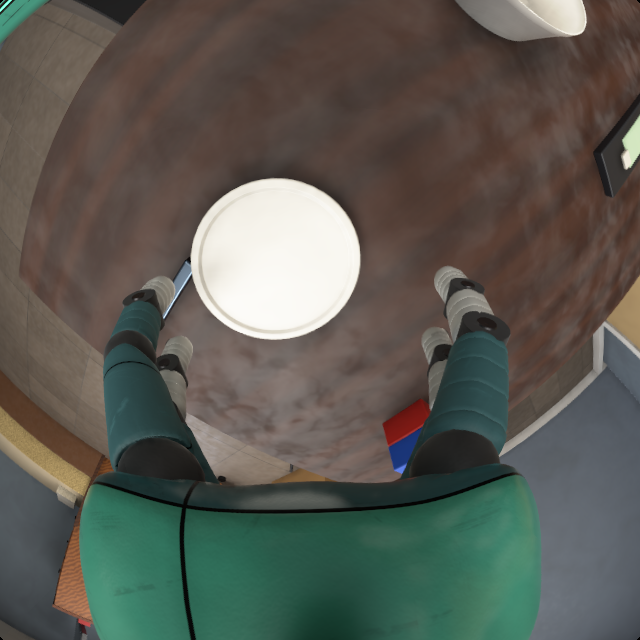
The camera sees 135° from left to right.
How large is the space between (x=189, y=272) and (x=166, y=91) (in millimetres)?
122

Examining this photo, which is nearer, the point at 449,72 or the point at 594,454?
the point at 449,72

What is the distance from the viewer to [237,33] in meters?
0.09

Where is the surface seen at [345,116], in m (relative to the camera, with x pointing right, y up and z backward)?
(0.015, 0.116, -0.125)

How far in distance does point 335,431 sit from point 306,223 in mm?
209

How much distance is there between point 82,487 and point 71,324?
284.4 centimetres

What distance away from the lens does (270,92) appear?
0.11 meters

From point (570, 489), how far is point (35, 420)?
4.86 m

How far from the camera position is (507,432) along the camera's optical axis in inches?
75.47

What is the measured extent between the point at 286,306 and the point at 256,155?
96mm

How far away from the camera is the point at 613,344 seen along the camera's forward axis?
128.1cm

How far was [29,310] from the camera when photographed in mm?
1039

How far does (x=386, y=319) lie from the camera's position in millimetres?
197

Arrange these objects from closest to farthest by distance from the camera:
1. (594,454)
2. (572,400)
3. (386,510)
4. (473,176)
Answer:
(386,510)
(473,176)
(594,454)
(572,400)

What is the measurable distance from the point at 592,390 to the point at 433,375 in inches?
115.95

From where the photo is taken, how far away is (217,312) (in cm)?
16.6

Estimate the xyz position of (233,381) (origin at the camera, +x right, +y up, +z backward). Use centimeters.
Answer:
(-7.5, -5.3, -22.2)

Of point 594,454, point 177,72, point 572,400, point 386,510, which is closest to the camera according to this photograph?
point 386,510

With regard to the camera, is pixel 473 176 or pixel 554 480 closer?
pixel 473 176

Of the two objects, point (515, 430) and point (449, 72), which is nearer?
point (449, 72)

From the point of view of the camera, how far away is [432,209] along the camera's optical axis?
0.510 ft

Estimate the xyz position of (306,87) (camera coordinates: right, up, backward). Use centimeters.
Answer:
(-0.8, 13.2, -11.4)

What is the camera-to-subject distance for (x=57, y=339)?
45.88 inches
